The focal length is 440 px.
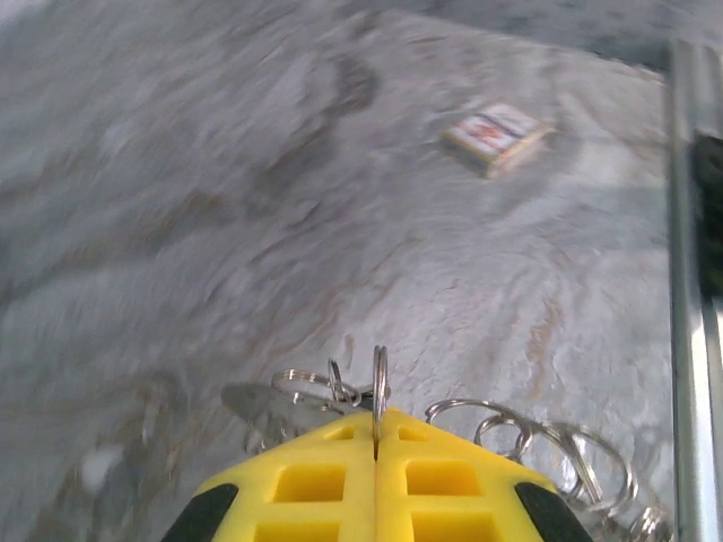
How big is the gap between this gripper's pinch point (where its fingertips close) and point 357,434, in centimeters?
1.4

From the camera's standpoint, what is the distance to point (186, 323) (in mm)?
285

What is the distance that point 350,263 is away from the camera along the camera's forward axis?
12.61 inches

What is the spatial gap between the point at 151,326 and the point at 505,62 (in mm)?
459

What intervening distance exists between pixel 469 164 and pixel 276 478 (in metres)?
0.36

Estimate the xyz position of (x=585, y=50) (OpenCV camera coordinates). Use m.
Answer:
(0.277, -0.281, 0.556)

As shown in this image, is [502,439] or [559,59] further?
[559,59]

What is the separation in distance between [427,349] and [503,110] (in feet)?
0.84

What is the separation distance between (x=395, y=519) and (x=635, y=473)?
0.820ft

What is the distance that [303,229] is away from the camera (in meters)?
0.34

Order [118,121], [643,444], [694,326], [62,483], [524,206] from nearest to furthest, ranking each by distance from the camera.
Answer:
1. [62,483]
2. [643,444]
3. [694,326]
4. [524,206]
5. [118,121]

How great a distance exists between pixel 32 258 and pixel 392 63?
0.39 metres

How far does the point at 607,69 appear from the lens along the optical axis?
504mm

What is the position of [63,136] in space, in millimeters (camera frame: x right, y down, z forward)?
(-269, -121, 389)

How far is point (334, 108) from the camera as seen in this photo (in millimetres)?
432

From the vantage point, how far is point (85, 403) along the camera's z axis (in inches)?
9.90

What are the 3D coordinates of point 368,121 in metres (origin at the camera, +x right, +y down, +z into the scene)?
(0.002, -0.143, 0.422)

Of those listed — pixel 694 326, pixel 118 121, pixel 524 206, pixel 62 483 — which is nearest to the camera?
pixel 62 483

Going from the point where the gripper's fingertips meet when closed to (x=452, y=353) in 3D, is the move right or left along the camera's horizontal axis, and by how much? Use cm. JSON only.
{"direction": "right", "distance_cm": 5.3}

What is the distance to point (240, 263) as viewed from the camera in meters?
0.32

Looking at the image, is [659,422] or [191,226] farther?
[191,226]

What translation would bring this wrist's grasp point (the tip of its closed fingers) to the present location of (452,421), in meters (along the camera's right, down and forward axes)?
(0.048, 0.052, 0.163)

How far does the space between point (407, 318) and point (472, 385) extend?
2.34 inches

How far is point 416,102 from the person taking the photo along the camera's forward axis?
17.53 inches

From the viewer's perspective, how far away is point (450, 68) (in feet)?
1.60

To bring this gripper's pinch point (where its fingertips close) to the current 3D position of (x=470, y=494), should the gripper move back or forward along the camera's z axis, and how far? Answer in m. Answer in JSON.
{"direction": "back", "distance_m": 0.026}

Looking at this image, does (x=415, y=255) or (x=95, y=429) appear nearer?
(x=95, y=429)
